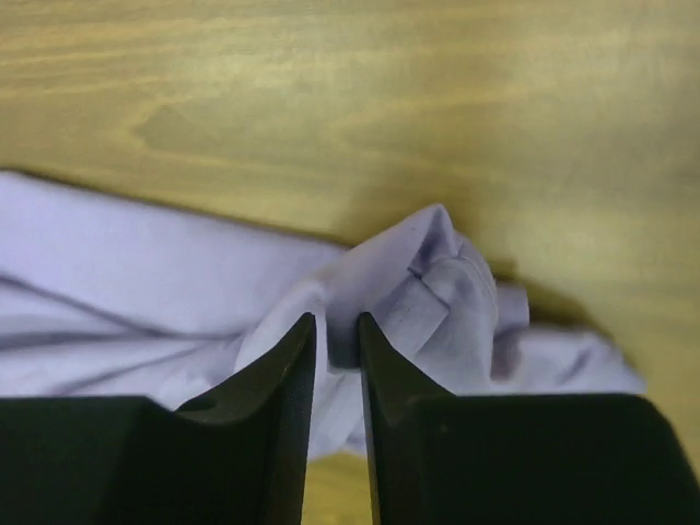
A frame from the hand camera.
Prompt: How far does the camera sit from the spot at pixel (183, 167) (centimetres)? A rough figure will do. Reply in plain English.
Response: Estimated at 22 centimetres.

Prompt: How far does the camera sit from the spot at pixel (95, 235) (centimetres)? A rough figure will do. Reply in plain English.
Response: Estimated at 24 centimetres.

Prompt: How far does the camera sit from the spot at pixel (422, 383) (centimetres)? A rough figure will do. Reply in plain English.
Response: Estimated at 9 centimetres.

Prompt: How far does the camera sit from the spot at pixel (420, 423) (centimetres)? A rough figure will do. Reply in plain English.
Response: Estimated at 3 centimetres.

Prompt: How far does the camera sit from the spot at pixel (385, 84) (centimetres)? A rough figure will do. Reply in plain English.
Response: Estimated at 18 centimetres.

